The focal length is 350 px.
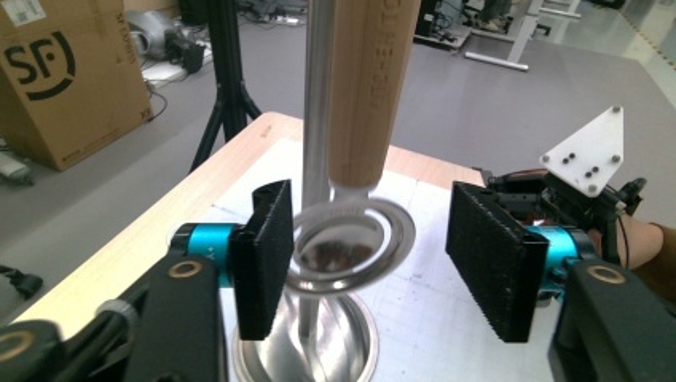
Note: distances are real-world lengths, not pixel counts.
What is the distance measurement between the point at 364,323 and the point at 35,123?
1.456m

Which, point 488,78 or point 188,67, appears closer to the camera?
point 188,67

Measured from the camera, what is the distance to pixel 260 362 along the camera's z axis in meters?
0.331

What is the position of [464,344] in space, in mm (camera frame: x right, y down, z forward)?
(136, 165, 370)

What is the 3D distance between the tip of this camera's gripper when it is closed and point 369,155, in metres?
0.020

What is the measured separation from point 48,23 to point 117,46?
264 mm

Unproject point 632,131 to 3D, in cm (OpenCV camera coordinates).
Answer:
(189.6, -38.7, 221.4)

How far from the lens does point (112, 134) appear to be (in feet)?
5.035

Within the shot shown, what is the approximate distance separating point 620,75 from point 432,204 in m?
3.540

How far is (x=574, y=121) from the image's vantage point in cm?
222.4

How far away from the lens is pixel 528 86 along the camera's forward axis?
257.8cm

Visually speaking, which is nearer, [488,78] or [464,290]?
[464,290]

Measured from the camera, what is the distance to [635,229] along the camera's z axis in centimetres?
34.3

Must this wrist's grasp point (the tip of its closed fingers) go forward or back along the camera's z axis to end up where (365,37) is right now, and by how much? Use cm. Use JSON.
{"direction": "back", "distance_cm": 1.7}

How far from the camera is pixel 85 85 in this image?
4.406 ft

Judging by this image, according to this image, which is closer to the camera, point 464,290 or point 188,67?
point 464,290

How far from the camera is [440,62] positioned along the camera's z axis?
9.072 feet

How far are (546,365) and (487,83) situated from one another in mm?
2556

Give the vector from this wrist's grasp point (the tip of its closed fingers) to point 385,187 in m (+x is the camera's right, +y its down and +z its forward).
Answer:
(0.065, -0.014, 0.440)

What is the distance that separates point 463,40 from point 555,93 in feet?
3.115

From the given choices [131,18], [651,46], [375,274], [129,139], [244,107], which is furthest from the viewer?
[651,46]

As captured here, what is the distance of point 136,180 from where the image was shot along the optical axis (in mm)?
1384

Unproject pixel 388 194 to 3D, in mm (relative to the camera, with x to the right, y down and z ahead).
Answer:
(78, 6, 539)

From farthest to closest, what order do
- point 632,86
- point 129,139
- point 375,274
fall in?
point 632,86 → point 129,139 → point 375,274

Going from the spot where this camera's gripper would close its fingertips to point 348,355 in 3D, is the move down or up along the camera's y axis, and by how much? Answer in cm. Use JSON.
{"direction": "down", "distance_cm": 15.7}

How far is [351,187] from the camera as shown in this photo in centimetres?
12.6

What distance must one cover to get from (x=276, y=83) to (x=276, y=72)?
164 millimetres
